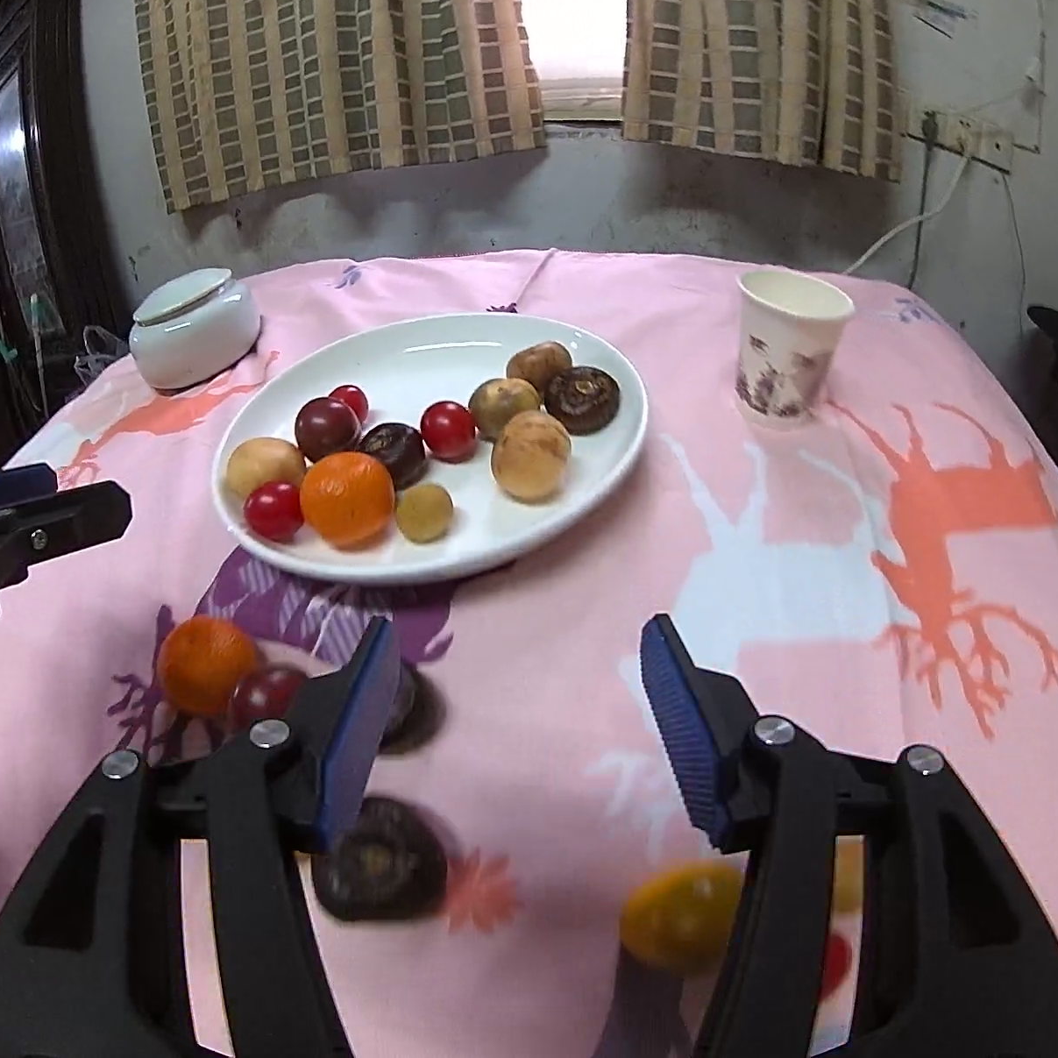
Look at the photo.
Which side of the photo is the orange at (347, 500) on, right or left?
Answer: left
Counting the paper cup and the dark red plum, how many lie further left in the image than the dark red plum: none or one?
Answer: none
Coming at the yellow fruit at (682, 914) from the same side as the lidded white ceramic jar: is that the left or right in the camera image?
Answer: left
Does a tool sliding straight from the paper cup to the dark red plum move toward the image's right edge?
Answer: no
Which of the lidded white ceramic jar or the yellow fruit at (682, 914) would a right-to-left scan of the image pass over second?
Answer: the lidded white ceramic jar
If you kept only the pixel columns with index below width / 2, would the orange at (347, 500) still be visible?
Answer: yes
